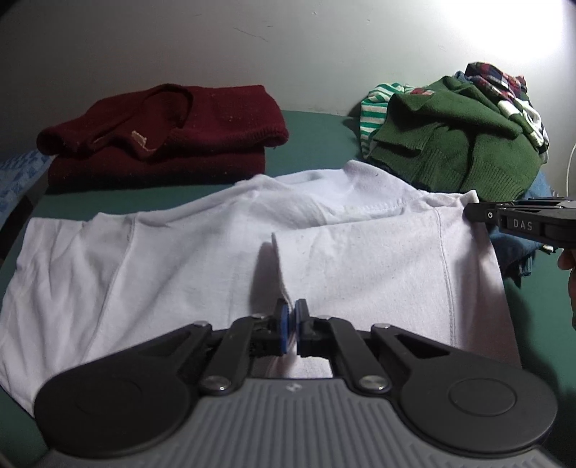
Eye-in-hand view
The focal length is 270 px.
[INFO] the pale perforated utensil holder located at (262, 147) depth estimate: not visible
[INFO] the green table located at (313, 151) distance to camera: 33.4 cm
